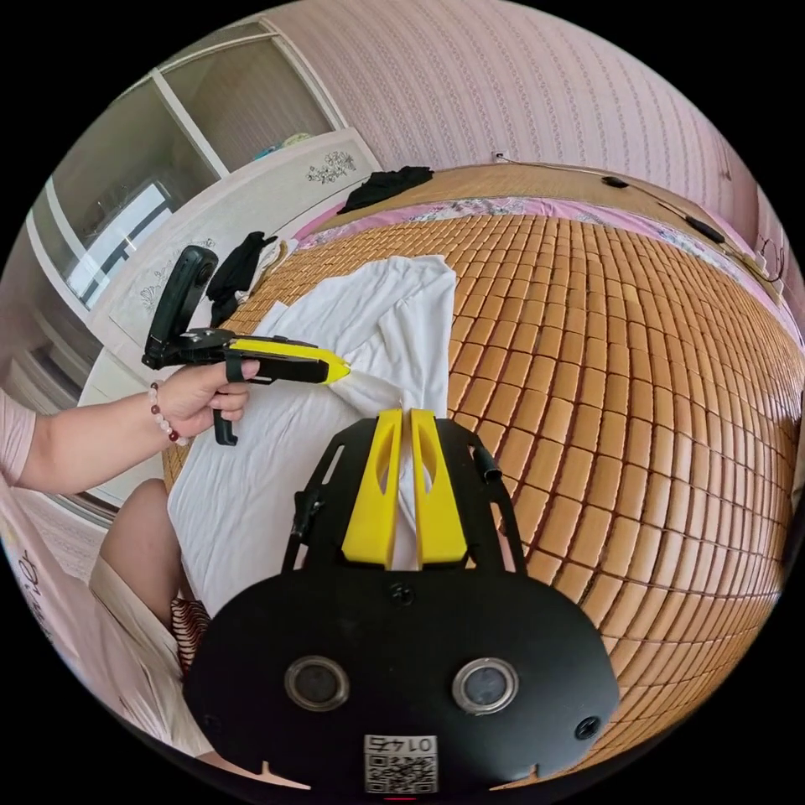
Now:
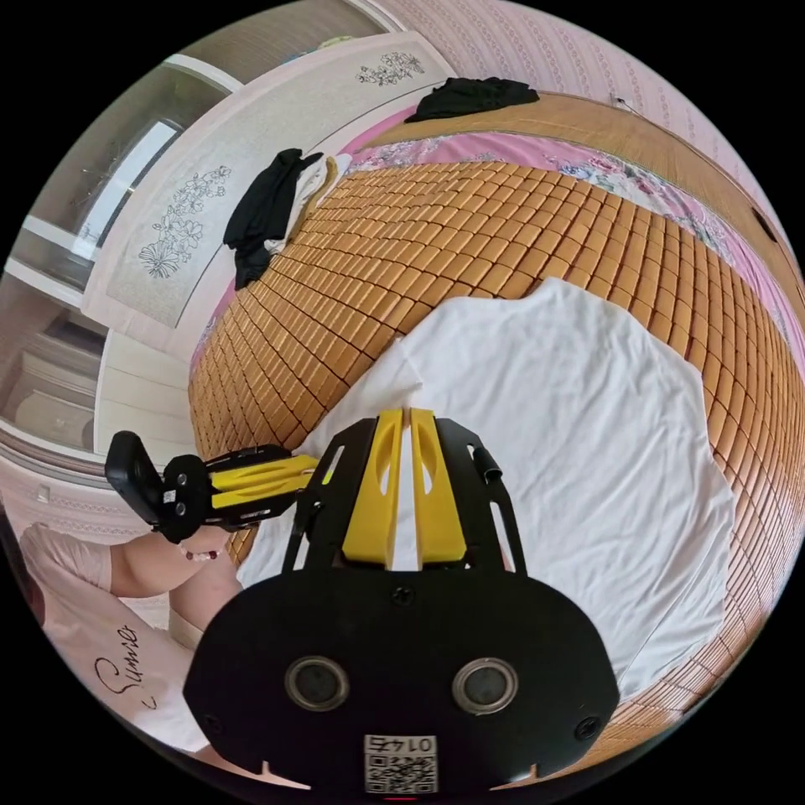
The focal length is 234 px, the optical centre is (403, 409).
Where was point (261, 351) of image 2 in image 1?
hidden
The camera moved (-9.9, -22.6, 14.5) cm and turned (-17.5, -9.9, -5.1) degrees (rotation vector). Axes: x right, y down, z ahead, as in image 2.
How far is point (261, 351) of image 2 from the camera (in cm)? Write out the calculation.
In image 1: hidden, so can't triangulate
Depth by eye ~ 34.8 cm
